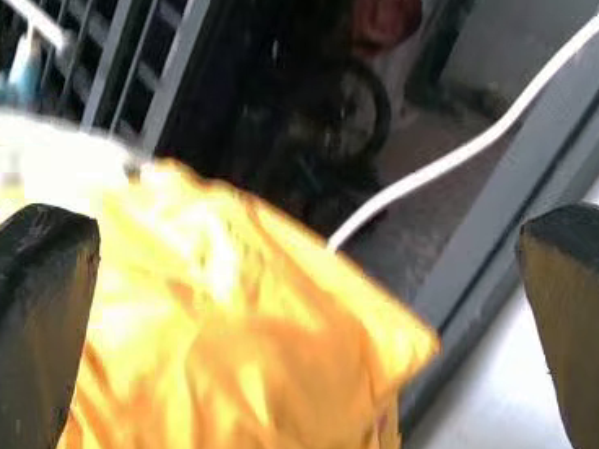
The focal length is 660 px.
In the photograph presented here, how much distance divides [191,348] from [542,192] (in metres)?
0.515

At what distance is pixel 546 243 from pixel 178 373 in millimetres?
197

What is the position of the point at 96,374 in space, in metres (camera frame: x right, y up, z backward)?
(-0.080, -0.059, -0.259)

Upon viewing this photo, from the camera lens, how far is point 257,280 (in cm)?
31.4

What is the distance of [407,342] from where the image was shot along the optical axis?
0.342 meters

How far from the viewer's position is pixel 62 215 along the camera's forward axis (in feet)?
0.304

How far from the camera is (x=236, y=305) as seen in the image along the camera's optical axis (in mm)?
294

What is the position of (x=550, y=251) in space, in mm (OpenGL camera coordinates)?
(36, -4, -96)

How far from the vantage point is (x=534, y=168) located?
26.49 inches

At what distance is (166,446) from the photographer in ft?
0.838

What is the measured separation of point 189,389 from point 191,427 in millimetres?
15

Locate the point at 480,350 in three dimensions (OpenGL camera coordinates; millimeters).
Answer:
(210, -146, -791)

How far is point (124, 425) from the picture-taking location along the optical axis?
25.2 cm

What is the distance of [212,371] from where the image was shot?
0.892 ft

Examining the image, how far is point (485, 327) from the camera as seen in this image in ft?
2.622

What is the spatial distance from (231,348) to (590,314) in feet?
0.689
